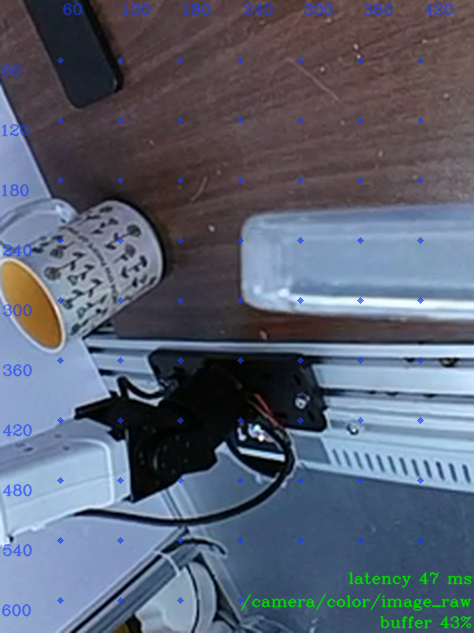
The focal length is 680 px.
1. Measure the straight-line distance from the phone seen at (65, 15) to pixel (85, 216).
around 6.6 inches
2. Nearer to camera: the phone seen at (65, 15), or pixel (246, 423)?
the phone seen at (65, 15)
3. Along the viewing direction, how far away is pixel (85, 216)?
around 21.8 inches
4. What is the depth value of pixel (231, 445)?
around 25.8 inches
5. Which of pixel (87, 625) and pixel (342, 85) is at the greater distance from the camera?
pixel (87, 625)
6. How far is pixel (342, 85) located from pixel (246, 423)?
around 12.5 inches
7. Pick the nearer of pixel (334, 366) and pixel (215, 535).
pixel (334, 366)
